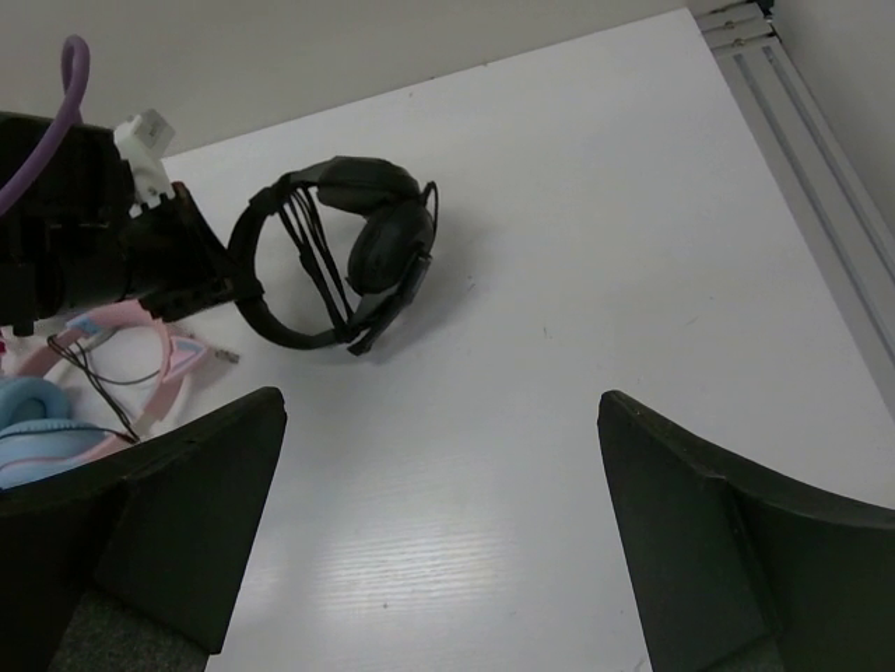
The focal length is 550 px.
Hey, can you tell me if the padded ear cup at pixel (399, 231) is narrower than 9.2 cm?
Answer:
Yes
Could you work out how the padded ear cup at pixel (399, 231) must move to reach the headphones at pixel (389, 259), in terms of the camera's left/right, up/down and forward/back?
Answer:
0.8 cm to the left / 2.2 cm down / 0.1 cm forward
